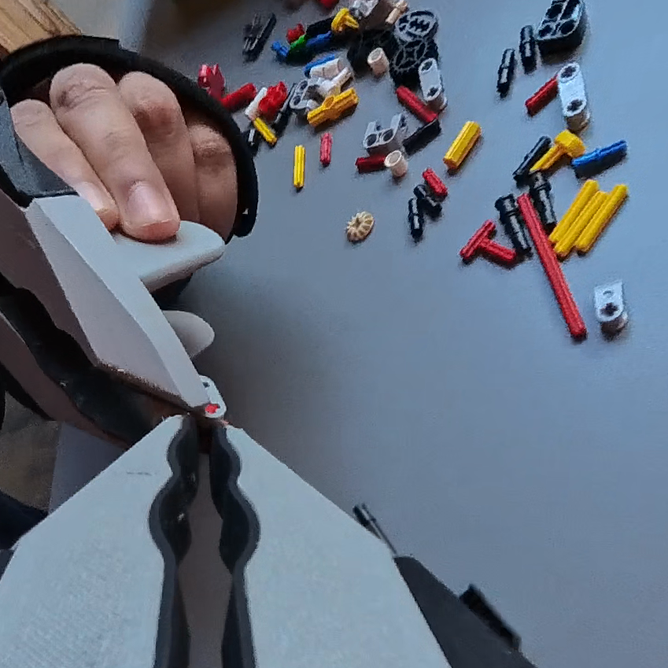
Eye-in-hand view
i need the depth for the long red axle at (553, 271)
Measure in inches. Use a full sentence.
The range from the camera to the long red axle at (553, 271) is 9.8 in.
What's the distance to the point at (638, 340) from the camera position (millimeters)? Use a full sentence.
Relative to the camera, the point at (638, 340) sits at a depth of 229 mm.
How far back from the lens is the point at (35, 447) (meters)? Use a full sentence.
The point at (35, 447) has a depth from the camera of 1.312 m.
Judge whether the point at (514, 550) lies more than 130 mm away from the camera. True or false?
True
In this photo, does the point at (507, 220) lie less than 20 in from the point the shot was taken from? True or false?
True
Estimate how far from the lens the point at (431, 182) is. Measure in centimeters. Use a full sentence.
The depth of the point at (431, 182) is 29.6 cm.
